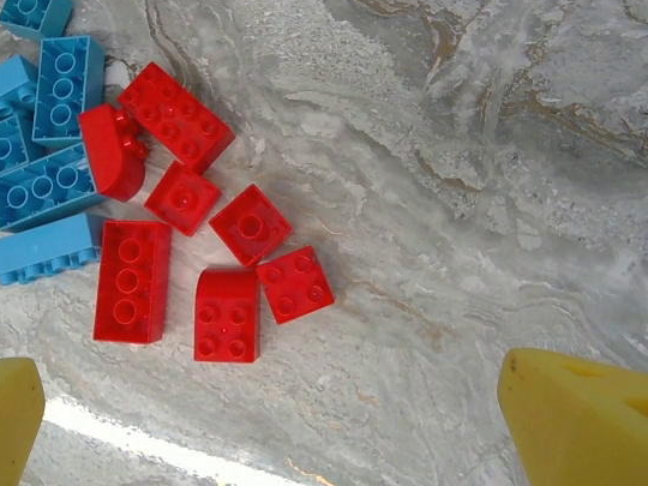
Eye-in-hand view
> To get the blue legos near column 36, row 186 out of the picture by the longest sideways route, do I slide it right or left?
Right
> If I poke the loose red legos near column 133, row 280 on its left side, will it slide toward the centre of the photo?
Yes
